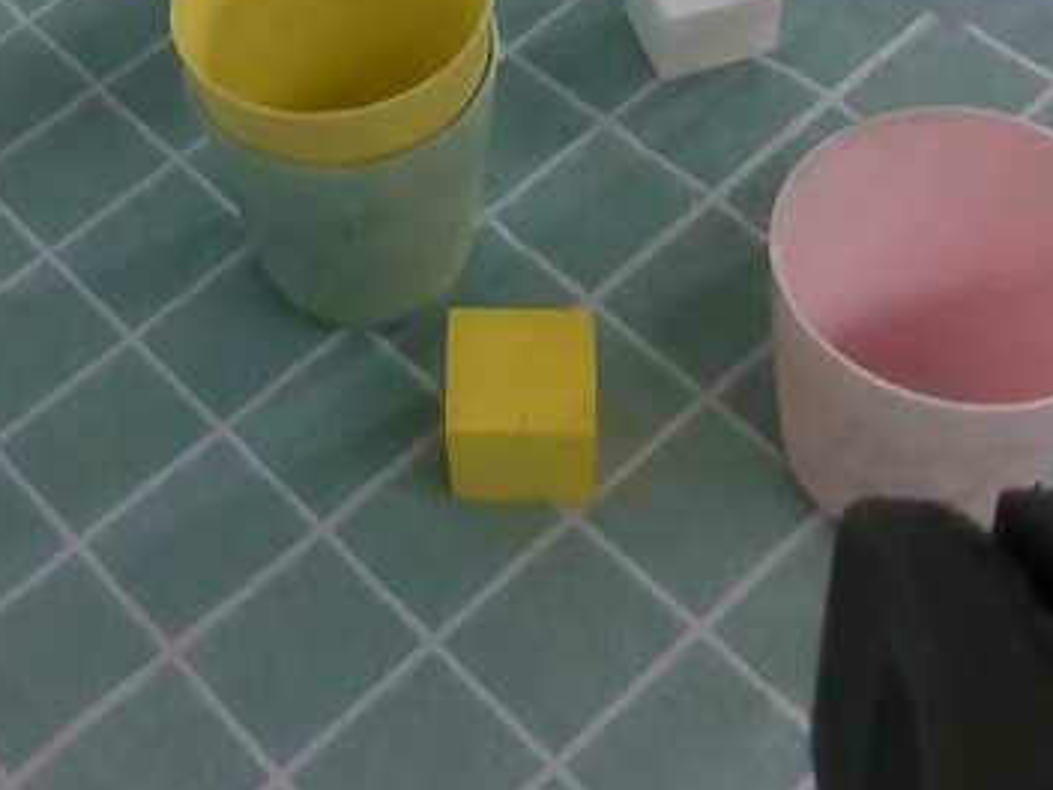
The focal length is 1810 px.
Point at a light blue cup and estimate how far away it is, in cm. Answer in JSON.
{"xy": [366, 240], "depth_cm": 45.1}
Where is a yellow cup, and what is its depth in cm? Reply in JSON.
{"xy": [333, 7], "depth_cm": 47.2}
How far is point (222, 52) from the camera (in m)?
0.45
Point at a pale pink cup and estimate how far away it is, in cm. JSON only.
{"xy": [964, 261], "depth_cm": 43.7}
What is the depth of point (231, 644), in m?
0.45
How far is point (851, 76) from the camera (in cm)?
53.3
